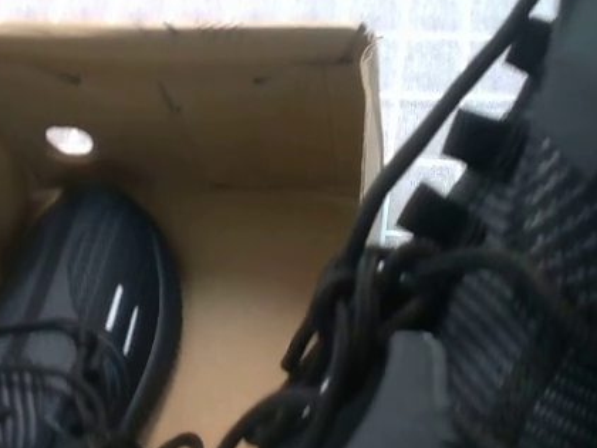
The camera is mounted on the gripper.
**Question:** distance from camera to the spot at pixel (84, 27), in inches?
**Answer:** It's 16in away.

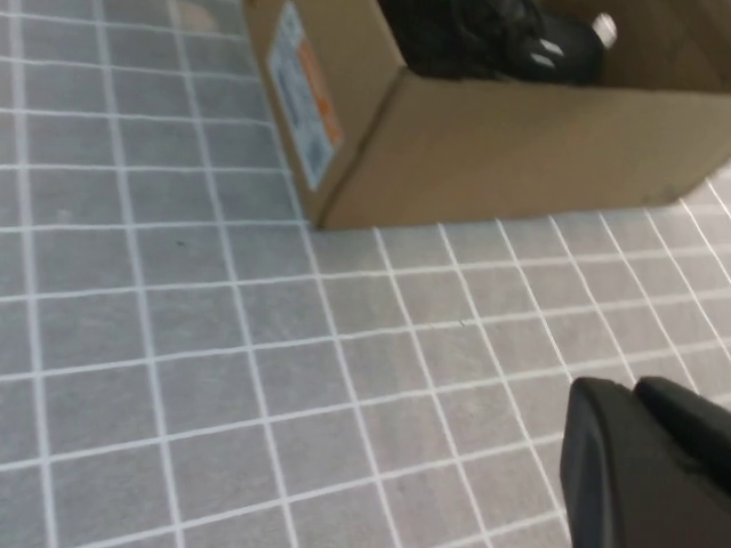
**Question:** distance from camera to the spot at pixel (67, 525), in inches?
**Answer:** It's 11in away.

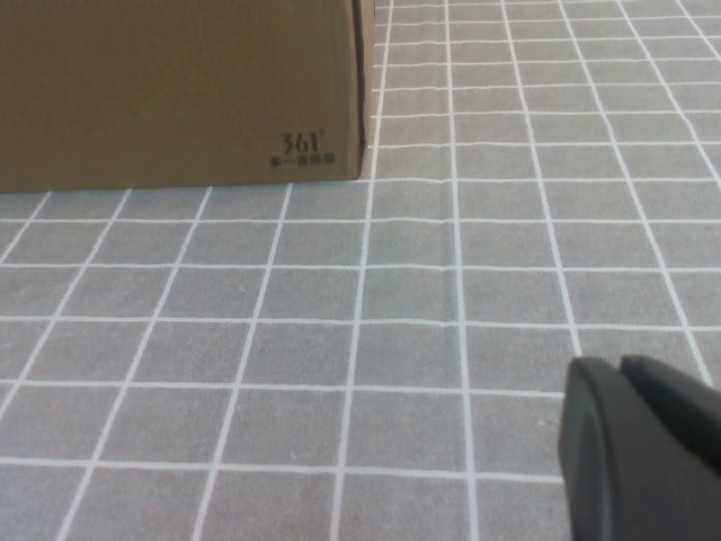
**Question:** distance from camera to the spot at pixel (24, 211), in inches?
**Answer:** It's 16in away.

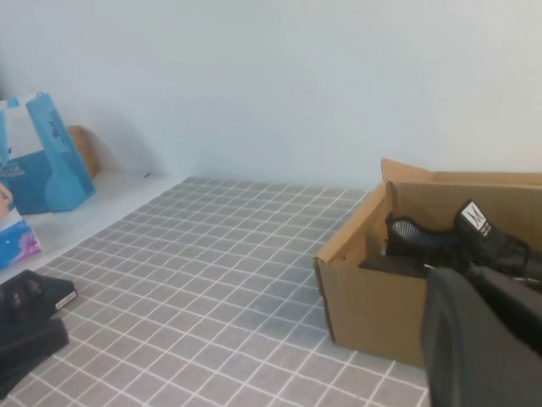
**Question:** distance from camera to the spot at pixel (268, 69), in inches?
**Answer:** It's 40in away.

